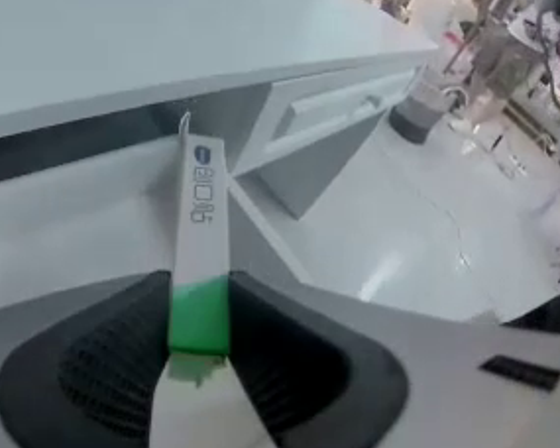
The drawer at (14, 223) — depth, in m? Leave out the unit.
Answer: 0.215
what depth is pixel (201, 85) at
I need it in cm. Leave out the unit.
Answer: 18.0
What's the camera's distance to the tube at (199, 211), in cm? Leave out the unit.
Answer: 11.7
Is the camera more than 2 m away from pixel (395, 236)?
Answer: nope
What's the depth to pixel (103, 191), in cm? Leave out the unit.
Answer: 27.5
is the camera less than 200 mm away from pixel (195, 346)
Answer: yep
